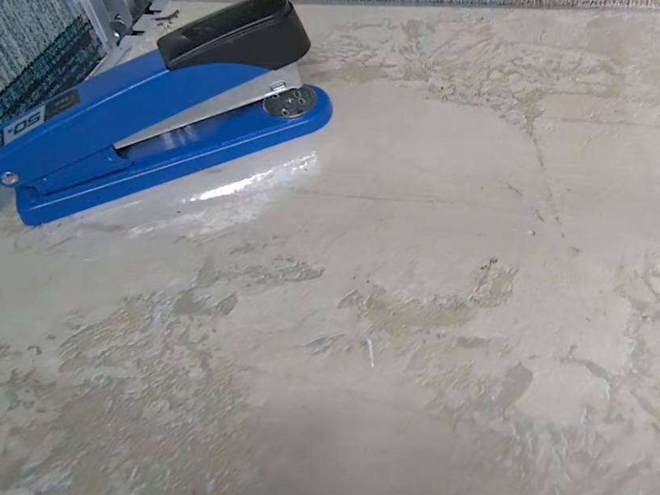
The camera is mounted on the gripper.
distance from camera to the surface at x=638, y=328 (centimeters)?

Looking through the camera, the surface at x=638, y=328 is about 19.0 cm away.

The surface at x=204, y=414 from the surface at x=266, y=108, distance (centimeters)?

The surface at x=266, y=108 lies at a distance from the surface at x=204, y=414 of about 16.0 cm.

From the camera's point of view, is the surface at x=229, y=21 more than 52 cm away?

nope

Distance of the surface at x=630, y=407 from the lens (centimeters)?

Seen from the camera, the surface at x=630, y=407 lies at a depth of 17.2 cm.

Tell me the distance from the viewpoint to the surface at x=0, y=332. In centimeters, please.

The distance between the lens and the surface at x=0, y=332 is 25.5 cm.

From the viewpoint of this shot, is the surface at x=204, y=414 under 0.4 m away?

yep

